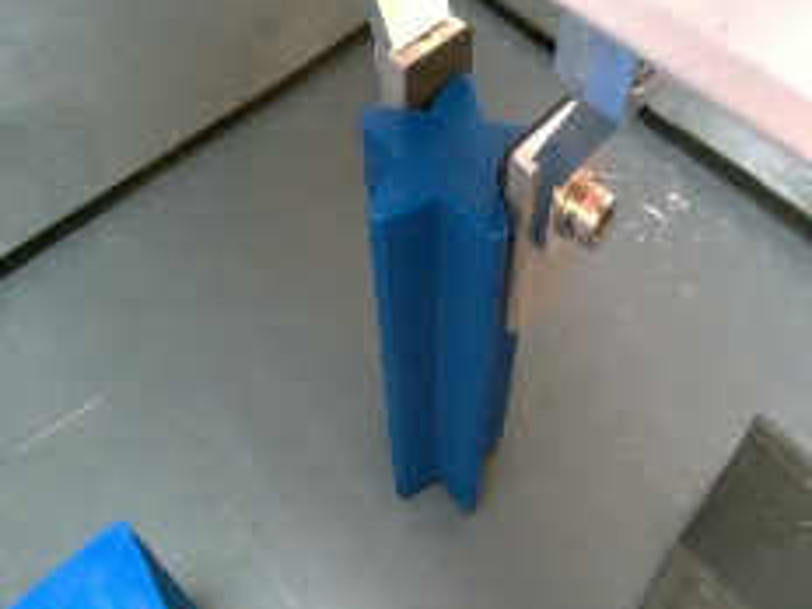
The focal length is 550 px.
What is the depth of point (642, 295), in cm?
24.0
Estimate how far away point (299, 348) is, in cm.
22.1
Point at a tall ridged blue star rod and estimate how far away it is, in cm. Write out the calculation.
Pixel: (439, 229)
Endpoints: (379, 300), (501, 291)
Size in pixels = √((501 − 379)² + (300 − 291)²) = 122 px
Real size ≈ 3.1 cm
Distance = focal length × real size ÷ size in pixels = 550 × 3.1 ÷ 122 = 14.0 cm
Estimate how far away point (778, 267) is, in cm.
25.1
